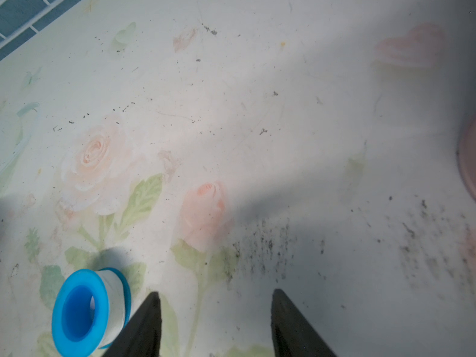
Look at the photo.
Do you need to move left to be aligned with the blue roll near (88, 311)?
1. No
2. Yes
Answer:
2
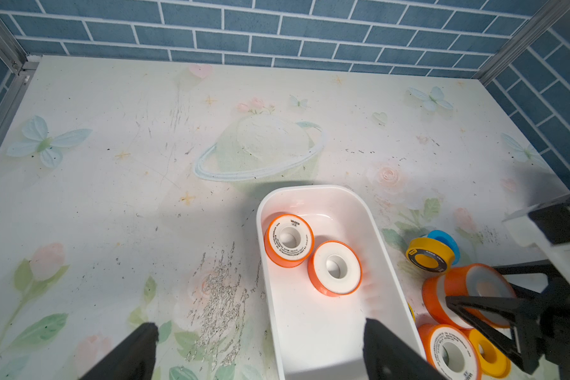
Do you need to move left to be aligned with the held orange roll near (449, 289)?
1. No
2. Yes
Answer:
1
